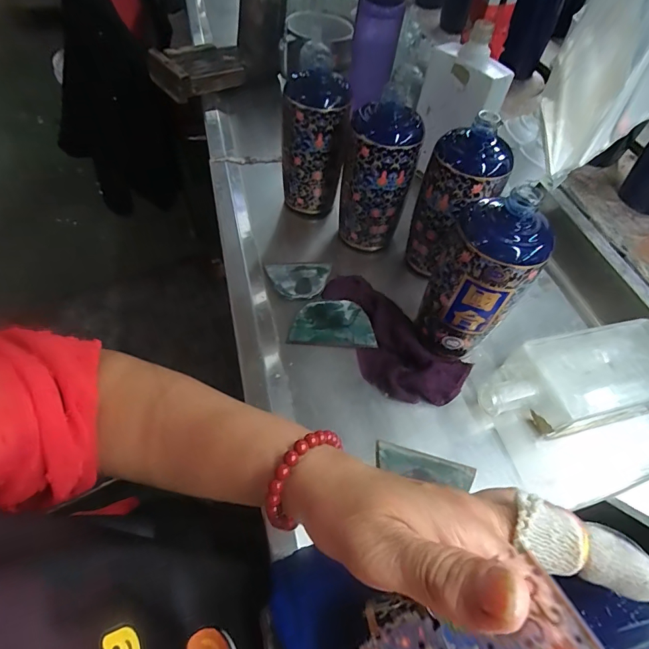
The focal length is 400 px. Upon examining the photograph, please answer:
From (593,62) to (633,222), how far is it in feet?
1.031

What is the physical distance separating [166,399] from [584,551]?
24.0cm

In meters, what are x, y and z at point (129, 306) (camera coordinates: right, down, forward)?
(-0.569, -0.054, 1.169)

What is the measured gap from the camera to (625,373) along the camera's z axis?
0.400 m

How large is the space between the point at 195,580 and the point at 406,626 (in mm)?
183

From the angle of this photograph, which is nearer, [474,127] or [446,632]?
[446,632]

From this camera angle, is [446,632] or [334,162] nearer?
[446,632]

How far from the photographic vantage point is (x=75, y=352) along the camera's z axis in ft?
0.923

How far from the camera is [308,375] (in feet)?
1.391

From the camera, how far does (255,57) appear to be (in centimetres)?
76.5

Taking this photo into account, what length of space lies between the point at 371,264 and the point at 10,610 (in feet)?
1.567

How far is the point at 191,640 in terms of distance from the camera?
257 mm

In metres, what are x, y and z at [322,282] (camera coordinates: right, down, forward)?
(-0.003, -0.051, 0.485)

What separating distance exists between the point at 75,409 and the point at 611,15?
512 millimetres

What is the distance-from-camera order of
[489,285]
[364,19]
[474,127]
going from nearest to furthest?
[489,285], [474,127], [364,19]

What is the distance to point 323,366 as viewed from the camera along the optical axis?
1.412 feet

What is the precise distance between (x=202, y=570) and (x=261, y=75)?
0.804m

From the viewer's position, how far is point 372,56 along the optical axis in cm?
67.8

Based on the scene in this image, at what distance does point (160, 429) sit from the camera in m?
0.251

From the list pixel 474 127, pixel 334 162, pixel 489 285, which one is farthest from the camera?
pixel 334 162

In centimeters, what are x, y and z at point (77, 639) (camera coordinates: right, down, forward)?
(-11.2, 14.3, 18.2)

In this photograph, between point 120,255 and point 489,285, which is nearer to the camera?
point 489,285

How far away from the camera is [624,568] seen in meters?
0.176
